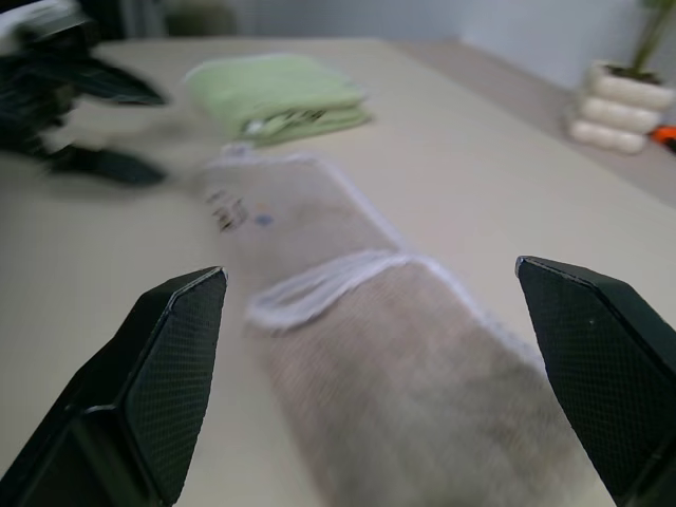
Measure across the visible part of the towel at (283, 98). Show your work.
Physical size ≈ 16.9 cm
Edge pixels: (200, 106), (362, 91)
Size in pixels = sqrt((362 - 200)^2 + (106 - 91)^2) = 163 px
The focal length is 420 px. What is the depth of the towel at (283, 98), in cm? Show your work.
Distance from the camera = focal length * physical size / size in pixels = 420 * 16.9 / 163 = 43.5 cm
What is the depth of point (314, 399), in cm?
20.9
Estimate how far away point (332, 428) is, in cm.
19.9
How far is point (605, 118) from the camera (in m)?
0.490
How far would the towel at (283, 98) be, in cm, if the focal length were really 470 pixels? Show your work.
Distance from the camera = focal length * physical size / size in pixels = 470 * 16.9 / 163 = 48.7 cm
